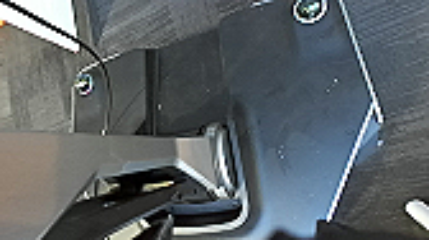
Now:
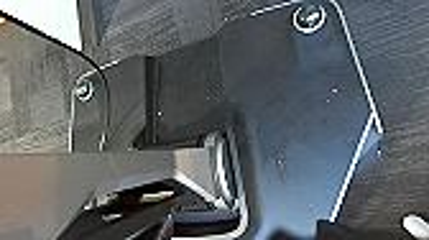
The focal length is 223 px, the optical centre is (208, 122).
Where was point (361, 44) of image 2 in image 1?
[360, 31]
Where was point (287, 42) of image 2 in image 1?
[286, 32]
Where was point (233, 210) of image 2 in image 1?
[233, 200]
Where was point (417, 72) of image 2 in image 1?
[414, 58]
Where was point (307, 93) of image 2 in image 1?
[307, 83]
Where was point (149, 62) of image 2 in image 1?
[149, 55]
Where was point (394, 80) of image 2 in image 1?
[394, 68]
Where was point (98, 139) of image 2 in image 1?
[98, 132]
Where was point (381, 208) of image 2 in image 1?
[382, 194]
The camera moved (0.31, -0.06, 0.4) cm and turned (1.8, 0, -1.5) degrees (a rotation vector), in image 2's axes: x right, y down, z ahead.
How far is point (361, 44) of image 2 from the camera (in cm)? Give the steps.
Match in image 1: (360, 31)
Lens distortion: small
Corrected for the turn = (360, 31) rotated by (-1.8, 0, 1.5) degrees = (360, 43)
Shift in x = 360 - 361 = -1 px, too small to triangulate
Depth by eye ≈ 62.5 cm
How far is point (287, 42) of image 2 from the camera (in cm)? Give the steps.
Match in image 1: (286, 32)
Lens distortion: small
Corrected for the turn = (286, 32) rotated by (-1.8, 0, 1.5) degrees = (287, 42)
Shift in x = 287 - 287 = 0 px, too small to triangulate
Depth by eye ≈ 42.0 cm
